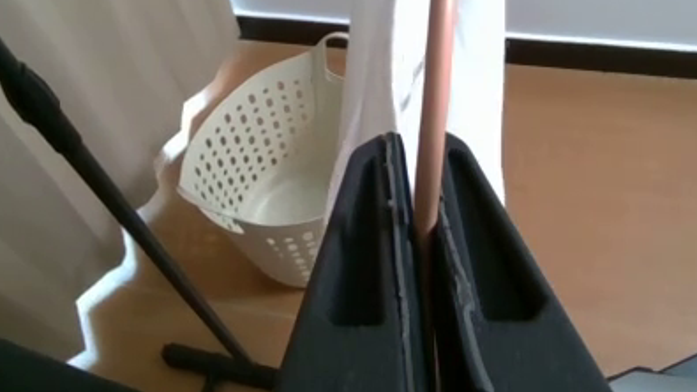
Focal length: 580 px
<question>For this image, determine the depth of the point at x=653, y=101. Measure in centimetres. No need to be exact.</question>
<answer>It's 133 centimetres away.</answer>
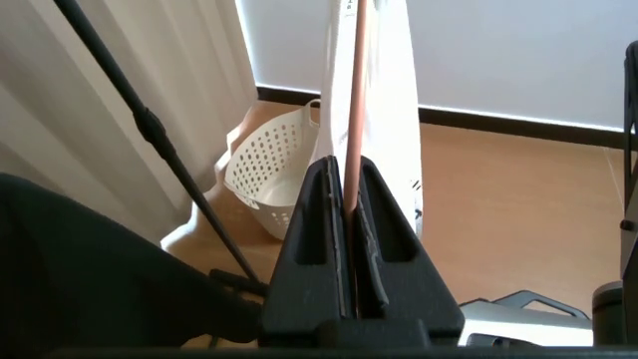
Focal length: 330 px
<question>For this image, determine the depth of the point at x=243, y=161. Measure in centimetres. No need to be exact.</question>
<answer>It's 112 centimetres away.</answer>
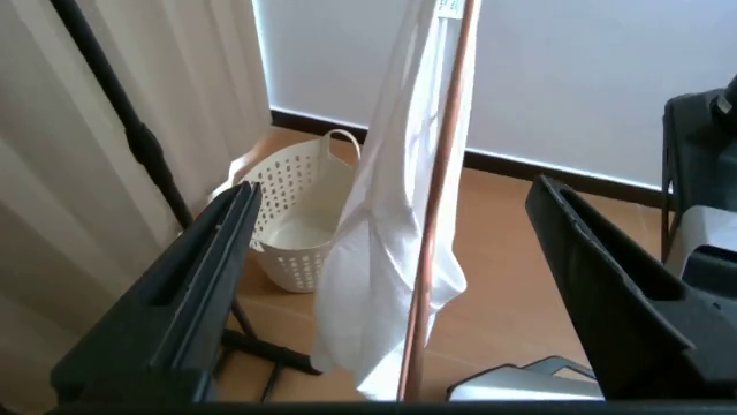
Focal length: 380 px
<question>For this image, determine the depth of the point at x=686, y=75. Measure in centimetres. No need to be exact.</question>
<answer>It's 107 centimetres away.</answer>
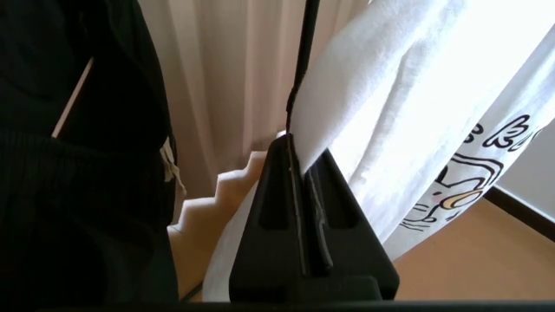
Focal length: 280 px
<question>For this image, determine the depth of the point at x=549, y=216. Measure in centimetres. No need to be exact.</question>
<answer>It's 117 centimetres away.</answer>
